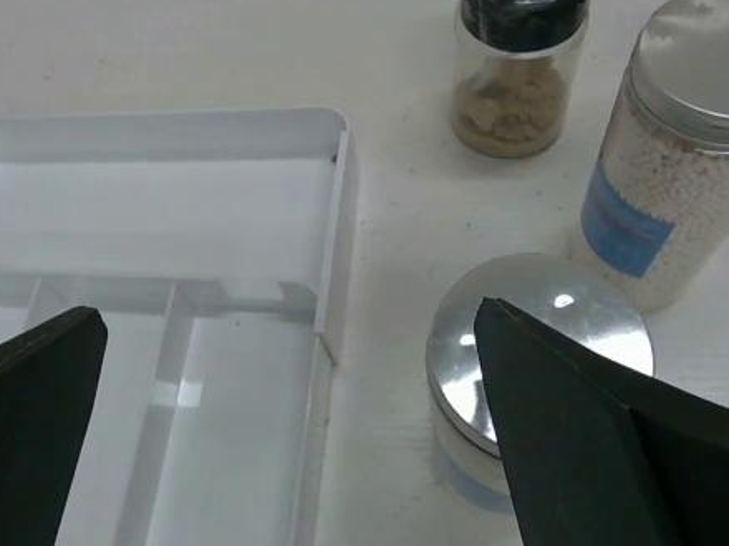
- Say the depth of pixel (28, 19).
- Around 49.6 centimetres.
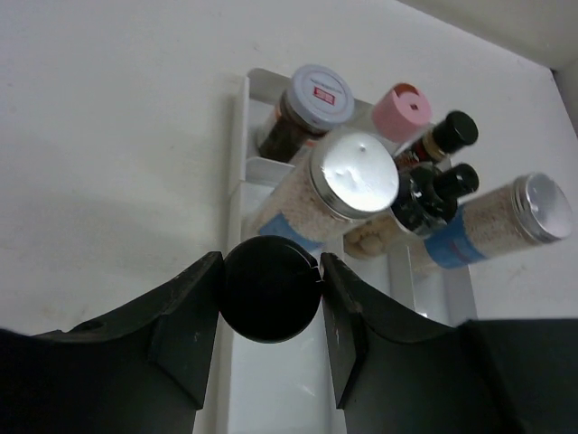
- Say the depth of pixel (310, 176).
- Around 20.8 centimetres.
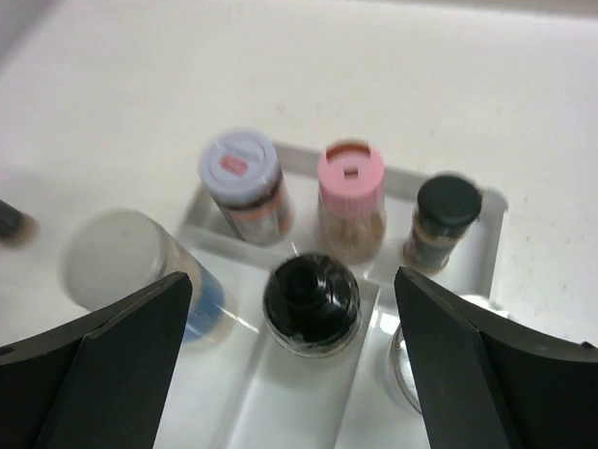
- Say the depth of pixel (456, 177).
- Around 25.1 centimetres.
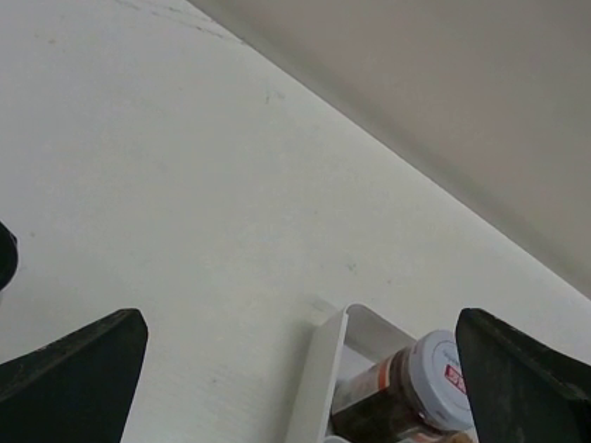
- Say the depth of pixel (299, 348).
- Around 39.6 centimetres.
